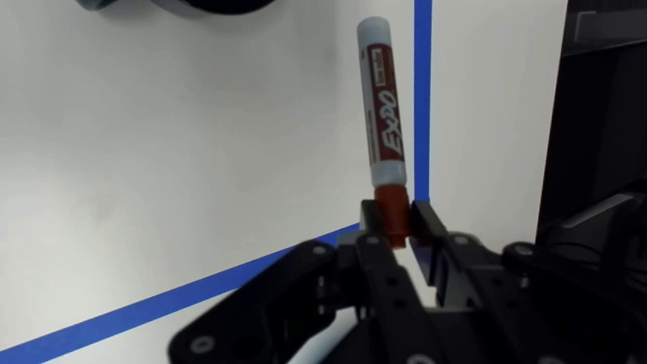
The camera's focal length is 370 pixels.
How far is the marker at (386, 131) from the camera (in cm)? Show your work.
Physical span ≈ 1.6 cm
Opposite edges: (367, 134), (401, 130)
Apparent span = √((401 − 367)² + (134 − 130)²) = 34 px
Depth = focal length × physical span ÷ apparent span = 370 × 1.6 ÷ 34 = 17.4 cm
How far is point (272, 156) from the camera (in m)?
0.33
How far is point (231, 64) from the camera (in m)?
0.29
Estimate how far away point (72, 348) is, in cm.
29.8
